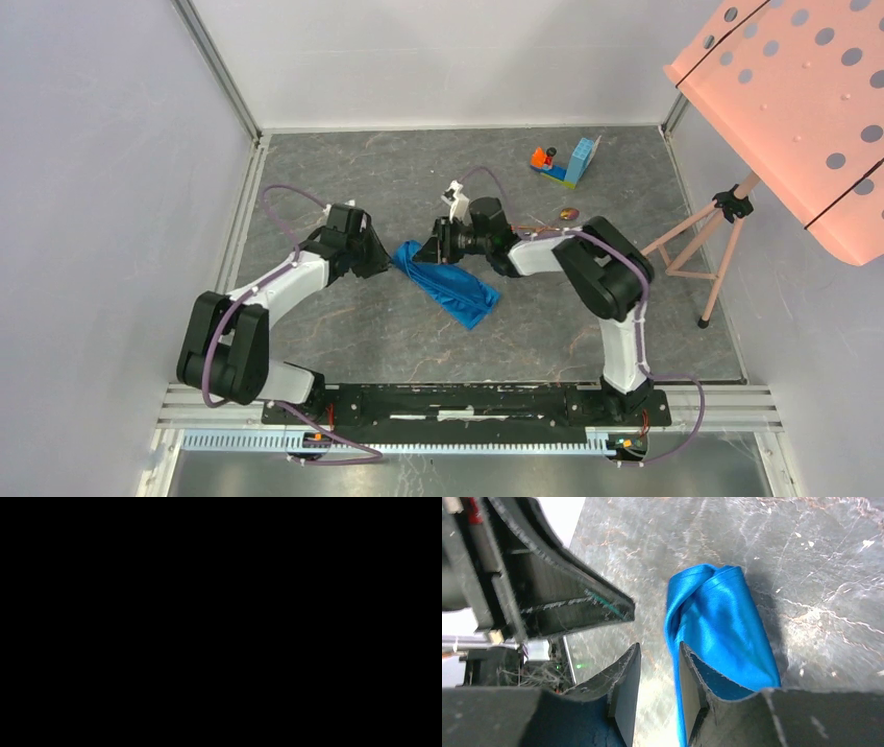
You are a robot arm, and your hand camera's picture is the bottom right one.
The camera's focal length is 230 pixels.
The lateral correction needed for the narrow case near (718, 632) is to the right.
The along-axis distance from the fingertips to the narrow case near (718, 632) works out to 10 millimeters.
